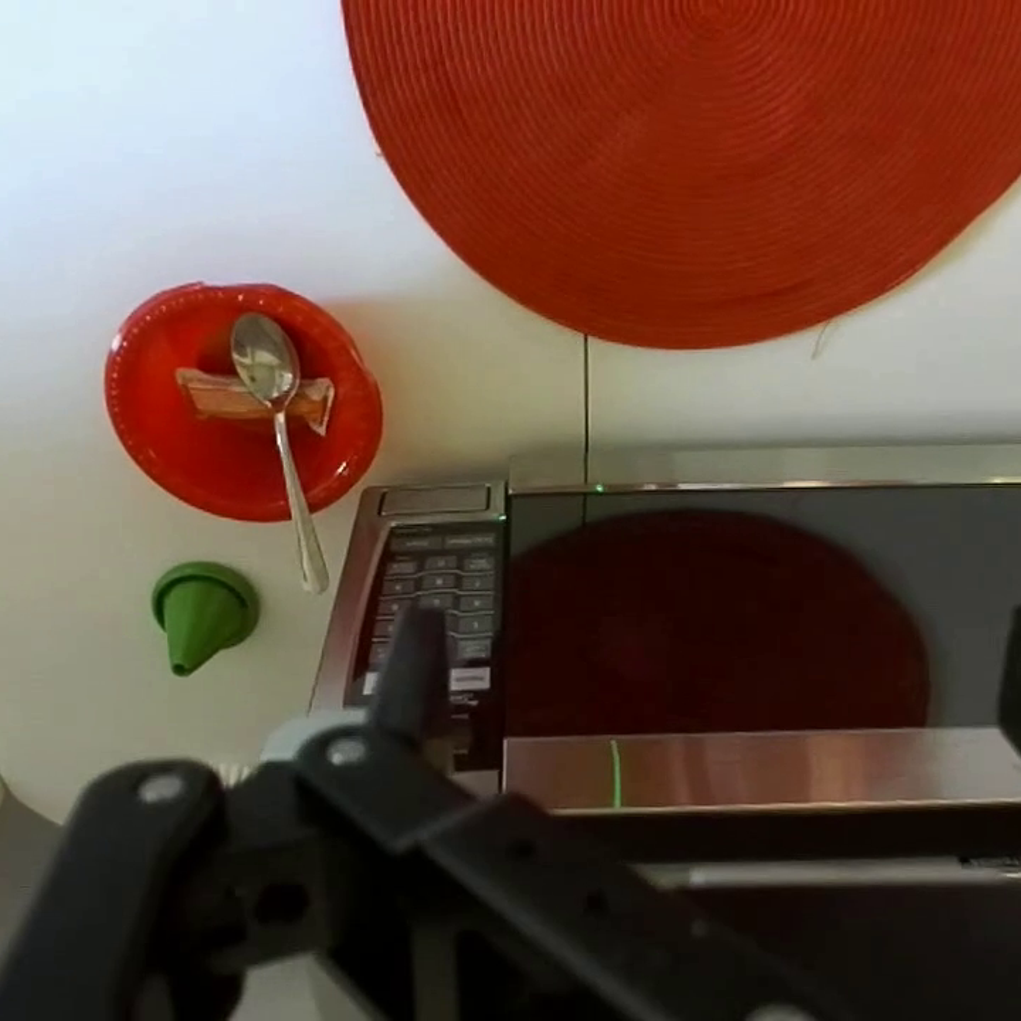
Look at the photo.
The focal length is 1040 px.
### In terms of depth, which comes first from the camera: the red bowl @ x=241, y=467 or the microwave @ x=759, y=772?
microwave

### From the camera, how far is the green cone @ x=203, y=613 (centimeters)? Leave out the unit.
67.3

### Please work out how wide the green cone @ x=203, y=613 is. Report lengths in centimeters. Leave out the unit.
6.6

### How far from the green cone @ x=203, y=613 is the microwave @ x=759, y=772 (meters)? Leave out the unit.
0.407

